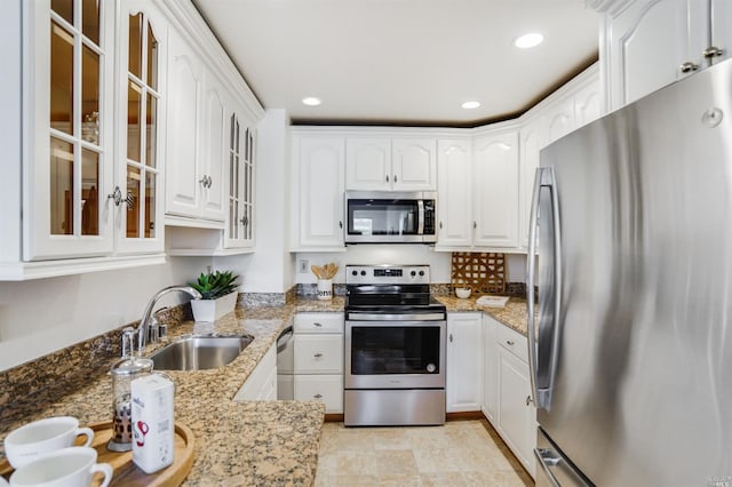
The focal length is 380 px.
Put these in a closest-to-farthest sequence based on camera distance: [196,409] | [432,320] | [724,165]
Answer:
[724,165] < [196,409] < [432,320]

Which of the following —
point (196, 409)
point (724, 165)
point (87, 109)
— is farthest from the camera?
point (196, 409)

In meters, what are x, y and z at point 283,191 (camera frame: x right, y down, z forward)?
(-0.62, -0.39, 2.83)

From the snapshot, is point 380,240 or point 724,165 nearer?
point 724,165

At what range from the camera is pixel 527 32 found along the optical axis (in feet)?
5.88

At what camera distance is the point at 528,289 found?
51.0 inches

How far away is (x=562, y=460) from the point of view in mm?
1126

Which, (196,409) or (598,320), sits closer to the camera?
(598,320)

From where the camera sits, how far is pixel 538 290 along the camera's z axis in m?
1.24

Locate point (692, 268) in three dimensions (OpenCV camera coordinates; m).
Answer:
(0.61, 0.05, 0.72)

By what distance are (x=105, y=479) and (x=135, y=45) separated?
1.20 m

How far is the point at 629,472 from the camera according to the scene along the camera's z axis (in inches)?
33.9

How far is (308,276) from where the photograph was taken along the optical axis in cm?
338

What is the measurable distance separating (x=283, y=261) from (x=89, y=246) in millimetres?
1875

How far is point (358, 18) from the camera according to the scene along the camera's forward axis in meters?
1.70

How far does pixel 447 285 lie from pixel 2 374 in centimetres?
295

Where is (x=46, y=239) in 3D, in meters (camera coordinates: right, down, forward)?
(-0.68, -0.01, 0.82)

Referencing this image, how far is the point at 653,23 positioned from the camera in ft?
3.76

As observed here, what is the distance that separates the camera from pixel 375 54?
200cm

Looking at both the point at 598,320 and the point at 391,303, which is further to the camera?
the point at 391,303

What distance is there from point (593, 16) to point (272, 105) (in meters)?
2.01

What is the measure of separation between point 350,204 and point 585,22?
5.92ft

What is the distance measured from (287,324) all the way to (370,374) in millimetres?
751
